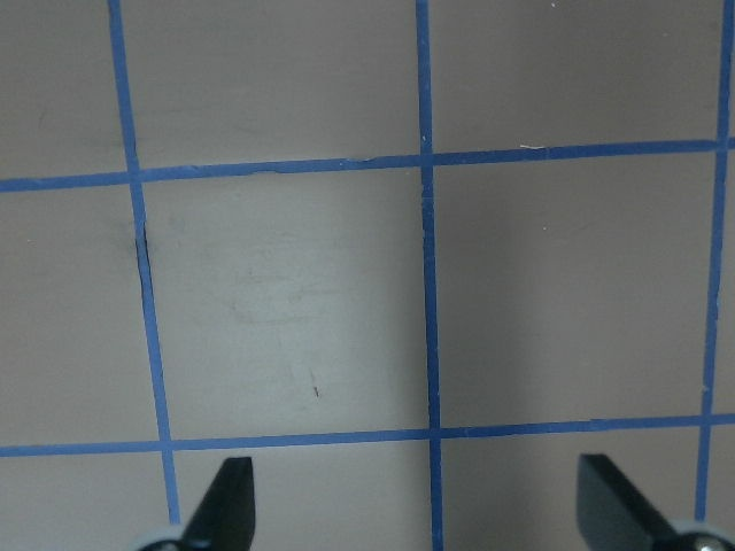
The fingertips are 29.5 centimetres off the work surface.
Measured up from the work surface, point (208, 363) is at 0.0 centimetres.
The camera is 44.4 centimetres above the work surface.
